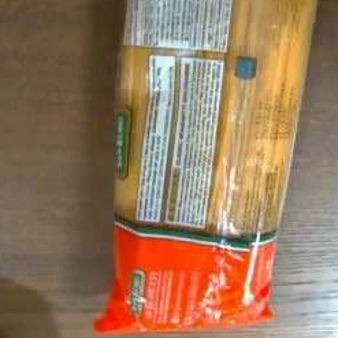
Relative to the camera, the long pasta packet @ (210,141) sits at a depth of 19 centimeters.
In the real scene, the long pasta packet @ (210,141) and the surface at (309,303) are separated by 13 centimeters, point to point.
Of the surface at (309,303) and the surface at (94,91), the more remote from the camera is the surface at (309,303).
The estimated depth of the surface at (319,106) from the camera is 23 centimeters.
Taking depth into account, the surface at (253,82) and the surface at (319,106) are 6 centimeters apart.
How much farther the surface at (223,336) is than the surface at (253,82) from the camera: 7 centimeters.
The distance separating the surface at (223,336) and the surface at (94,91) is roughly 16 centimeters.
